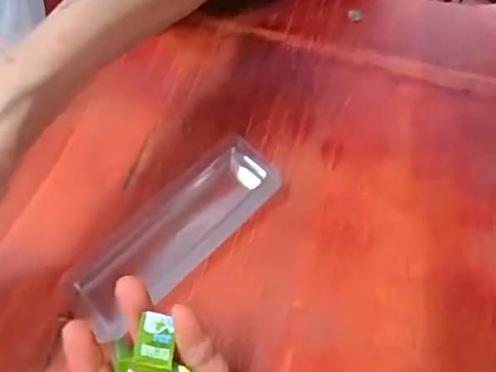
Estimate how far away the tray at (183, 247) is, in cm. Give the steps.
Opposite edges: (82, 318), (258, 154)
Physical size ≈ 13.8 cm
Size in pixels = √((258 - 82)² + (318 - 154)²) = 241 px
Focal length ≈ 550 px
Depth = focal length · physical size / size in pixels = 550 · 13.8 / 241 = 31.5 cm
